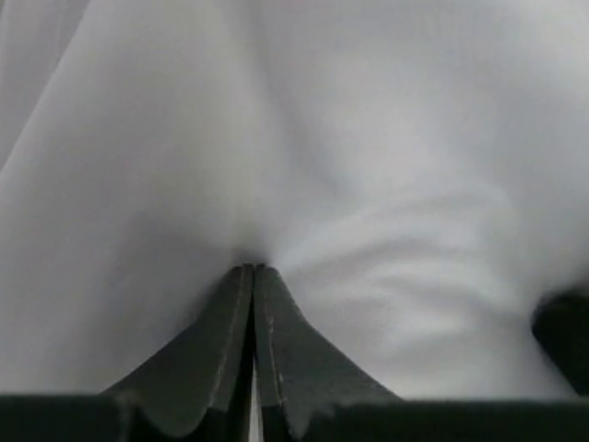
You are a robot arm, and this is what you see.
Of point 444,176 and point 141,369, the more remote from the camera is point 444,176.
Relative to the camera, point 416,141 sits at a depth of 15.0 cm.
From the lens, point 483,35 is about 14.7 cm away.
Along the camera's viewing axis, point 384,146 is 14.8 cm out.
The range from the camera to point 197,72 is 13.3 cm.
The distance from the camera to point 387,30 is 14.2 cm.
